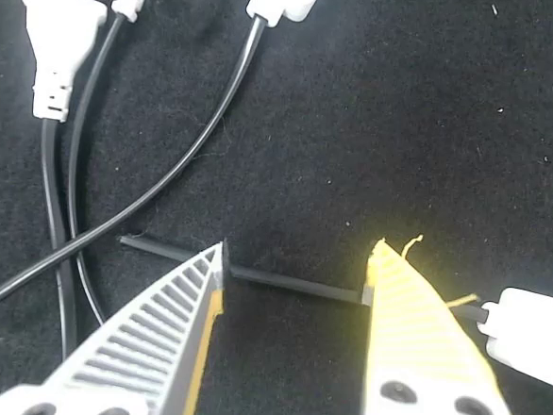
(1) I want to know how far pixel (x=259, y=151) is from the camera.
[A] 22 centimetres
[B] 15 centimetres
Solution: B
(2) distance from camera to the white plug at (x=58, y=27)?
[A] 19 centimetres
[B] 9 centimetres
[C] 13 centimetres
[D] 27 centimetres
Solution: C
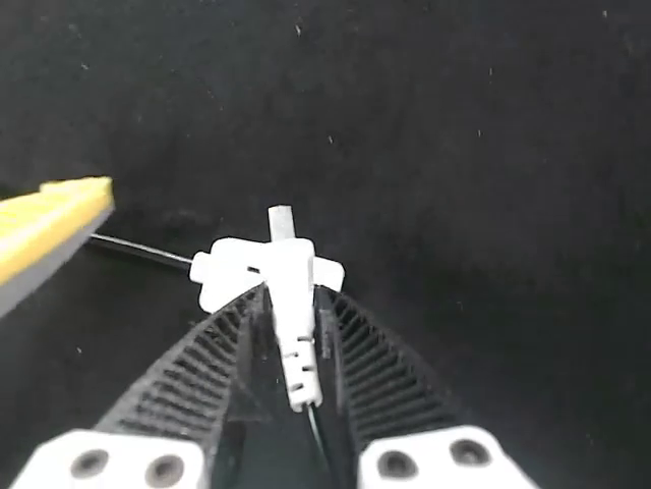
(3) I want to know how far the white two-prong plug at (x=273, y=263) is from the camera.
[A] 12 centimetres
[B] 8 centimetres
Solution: A
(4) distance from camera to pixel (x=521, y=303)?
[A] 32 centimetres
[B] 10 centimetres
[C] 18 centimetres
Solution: C
